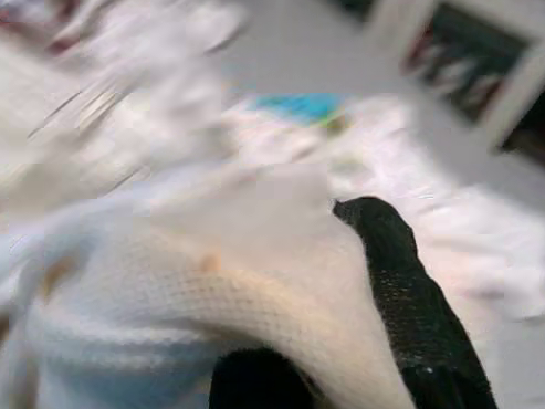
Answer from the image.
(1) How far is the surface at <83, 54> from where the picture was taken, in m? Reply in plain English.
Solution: From where the picture was taken, the surface at <83, 54> is about 0.313 m away.
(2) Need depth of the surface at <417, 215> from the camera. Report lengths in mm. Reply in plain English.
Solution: The surface at <417, 215> sits 376 mm from the camera.
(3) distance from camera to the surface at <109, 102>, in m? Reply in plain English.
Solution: The range from the camera to the surface at <109, 102> is 0.268 m.
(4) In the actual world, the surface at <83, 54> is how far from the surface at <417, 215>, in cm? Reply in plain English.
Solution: Measured in 3D, the distance from the surface at <83, 54> to the surface at <417, 215> is 28.6 cm.
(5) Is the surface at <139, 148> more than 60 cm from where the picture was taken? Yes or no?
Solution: No.
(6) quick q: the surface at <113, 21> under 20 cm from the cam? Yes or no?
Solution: No.
